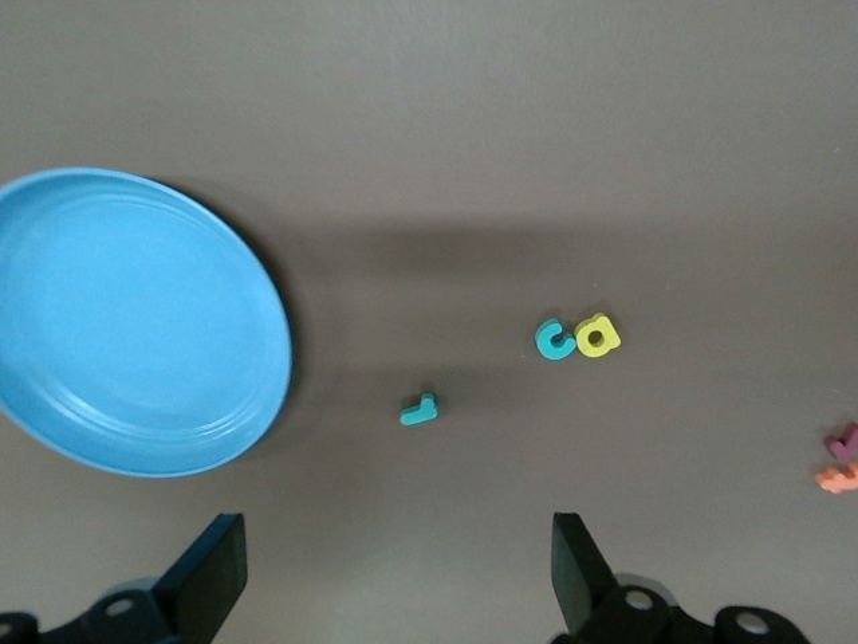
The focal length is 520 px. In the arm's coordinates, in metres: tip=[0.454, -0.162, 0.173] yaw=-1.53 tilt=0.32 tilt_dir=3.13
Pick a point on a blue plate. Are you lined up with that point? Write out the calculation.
Blue plate: pixel (134, 324)
Spot straight below the gripper: (419, 314)
Gap right in the image ≈ -0.179 m
Gap up in the image ≈ 0.000 m
Image right, in the arm's axes = (cos(yaw), sin(yaw)) = (cos(-1.53), sin(-1.53)) = (0.041, -0.999)
Image up, in the arm's axes = (-sin(yaw), cos(yaw)) = (0.999, 0.041)
Move = gap right × image right + gap up × image up = -0.179 × (0.041, -0.999) + 0.000 × (0.999, 0.041) = (-0.007, 0.179) m
Target = tip + move = (0.454, -0.162) + (-0.007, 0.179) = (0.447, 0.017) m
Length of the move = √((-0.007)² + 0.179²) = 0.179 m
Lined up (within 0.02 m)? 0.179 ≥ 0.02, so no
